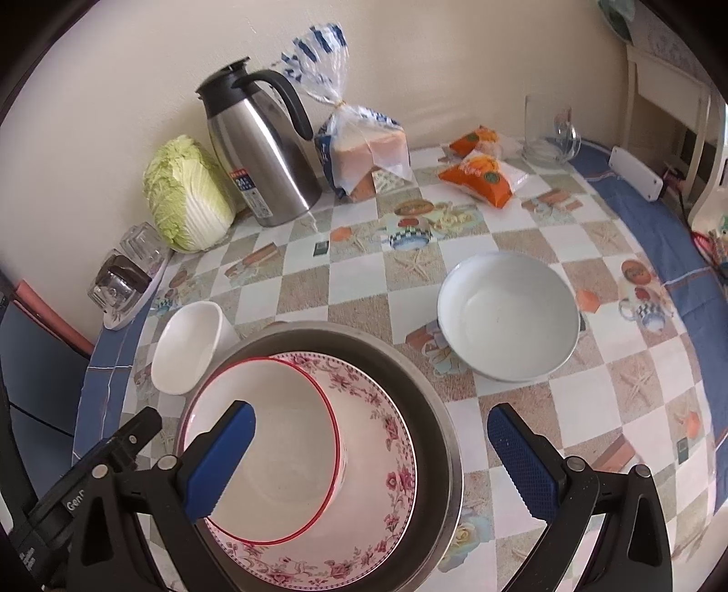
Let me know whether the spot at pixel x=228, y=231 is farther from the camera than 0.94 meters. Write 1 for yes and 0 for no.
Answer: 0
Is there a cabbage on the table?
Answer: Yes, there is.
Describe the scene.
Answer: A table with a checked, patterned cloth holds several bowls, a metal basin with dishes in it, and a steel jug with a black handle. A pale green cabbage, a bagged loaf of bread, orange packets and some glassware sit toward the back. Two gripper fingers with blue pads reach in from the bottom.
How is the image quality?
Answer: The image is fairly clear and evenly lit, with wide-angle distortion and dark corners.
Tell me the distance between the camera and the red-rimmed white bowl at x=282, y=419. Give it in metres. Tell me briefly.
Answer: About 0.206 meters from the camera.
